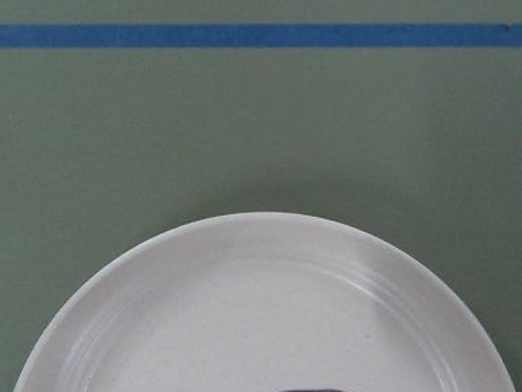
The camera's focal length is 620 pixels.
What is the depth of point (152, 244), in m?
0.238
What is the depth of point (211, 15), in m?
0.267
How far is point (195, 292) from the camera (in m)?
0.257
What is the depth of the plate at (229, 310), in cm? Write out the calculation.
Real span ~ 17.9 cm
Edges: (28, 358), (499, 358)
Apparent span = 499 - 28 = 471 px
Depth = focal length * real span / apparent span = 620 * 17.9 / 471 = 23.6 cm
